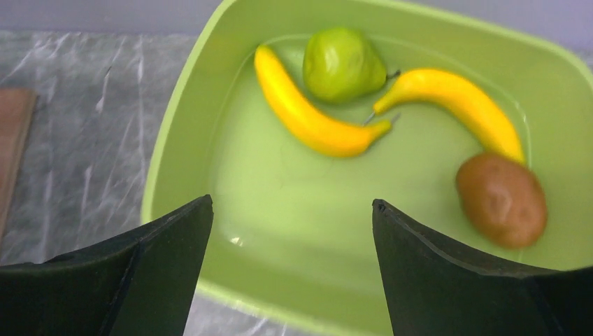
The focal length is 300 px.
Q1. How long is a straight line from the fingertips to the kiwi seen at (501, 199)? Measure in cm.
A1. 21.2 cm

